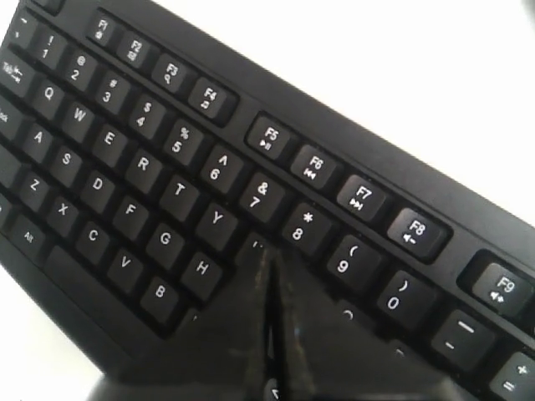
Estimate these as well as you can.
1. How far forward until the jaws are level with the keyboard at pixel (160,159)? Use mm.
57 mm
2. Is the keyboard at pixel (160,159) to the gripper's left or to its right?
left
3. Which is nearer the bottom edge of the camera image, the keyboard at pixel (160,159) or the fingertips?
the fingertips
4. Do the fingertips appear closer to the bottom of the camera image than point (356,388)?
no
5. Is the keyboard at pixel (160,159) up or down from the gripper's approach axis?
up
